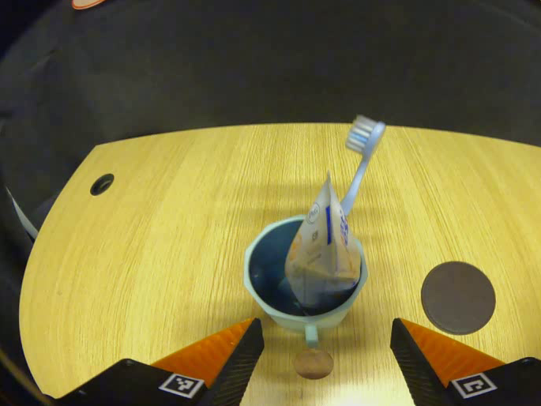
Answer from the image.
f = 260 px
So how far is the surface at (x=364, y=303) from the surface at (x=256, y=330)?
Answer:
123 mm.
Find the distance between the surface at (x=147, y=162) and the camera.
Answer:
429 mm.
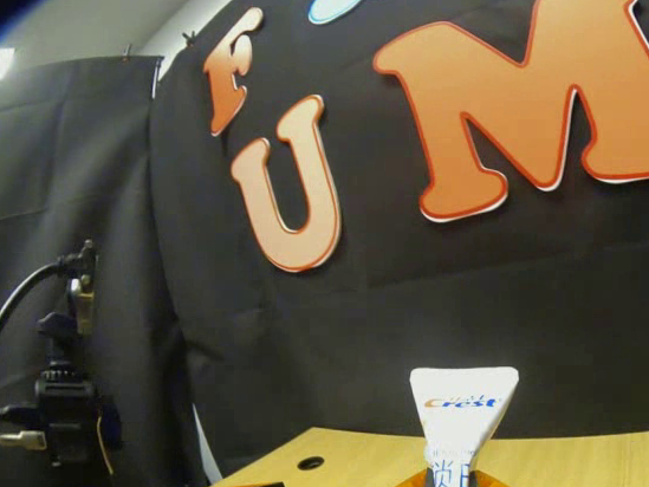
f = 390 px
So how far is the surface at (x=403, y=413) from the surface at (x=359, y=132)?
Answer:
489 mm.
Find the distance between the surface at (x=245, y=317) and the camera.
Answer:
767 mm.
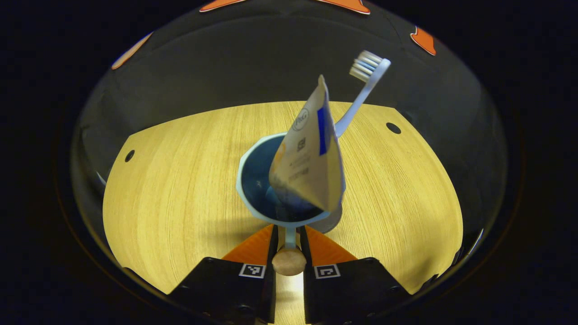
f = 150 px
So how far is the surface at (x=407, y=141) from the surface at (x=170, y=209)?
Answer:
587 mm.
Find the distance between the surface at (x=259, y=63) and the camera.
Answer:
240 mm.
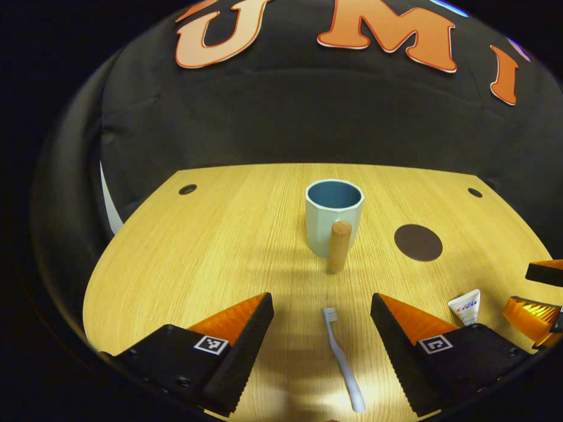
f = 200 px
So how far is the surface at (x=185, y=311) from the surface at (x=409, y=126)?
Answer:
671 mm.
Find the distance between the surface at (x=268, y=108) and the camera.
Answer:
422 mm.
